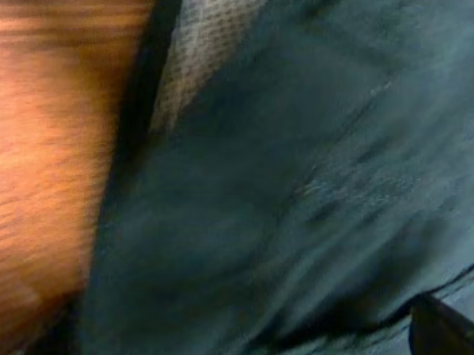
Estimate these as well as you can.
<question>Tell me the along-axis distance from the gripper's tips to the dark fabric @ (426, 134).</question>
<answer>7.2 centimetres more.</answer>
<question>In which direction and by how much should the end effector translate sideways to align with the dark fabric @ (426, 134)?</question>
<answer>About 6.3 centimetres to the right, I think.</answer>
